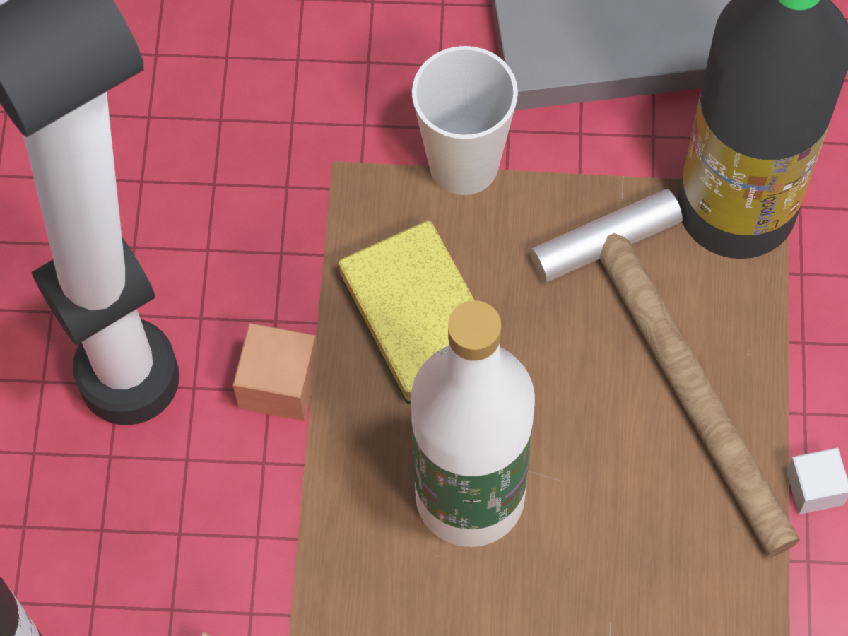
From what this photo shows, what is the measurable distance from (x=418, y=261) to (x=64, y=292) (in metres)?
0.29

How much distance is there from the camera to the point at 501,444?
1276mm

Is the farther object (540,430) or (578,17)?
(578,17)

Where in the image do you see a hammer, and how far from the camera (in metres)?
(670, 348), 1.477 metres

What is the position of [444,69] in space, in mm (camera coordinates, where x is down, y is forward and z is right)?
(-176, 1493, 14)

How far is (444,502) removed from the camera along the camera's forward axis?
137.1 centimetres

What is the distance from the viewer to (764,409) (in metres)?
1.49

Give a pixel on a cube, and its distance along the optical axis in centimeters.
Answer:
[817, 480], 143.0 centimeters

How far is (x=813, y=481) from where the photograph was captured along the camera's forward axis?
143.0 cm

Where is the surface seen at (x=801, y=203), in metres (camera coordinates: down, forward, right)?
(-0.082, 1.509, 0.270)

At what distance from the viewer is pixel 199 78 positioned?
1597 millimetres

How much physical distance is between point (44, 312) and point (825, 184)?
579mm

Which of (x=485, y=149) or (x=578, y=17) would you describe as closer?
(x=485, y=149)

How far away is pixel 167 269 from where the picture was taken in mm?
1535

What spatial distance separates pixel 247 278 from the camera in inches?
60.29

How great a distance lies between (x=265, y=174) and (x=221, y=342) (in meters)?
0.14

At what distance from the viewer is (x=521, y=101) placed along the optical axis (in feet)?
5.15

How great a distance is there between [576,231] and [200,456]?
31.2 cm

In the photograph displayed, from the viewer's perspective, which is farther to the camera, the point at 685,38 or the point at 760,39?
the point at 685,38
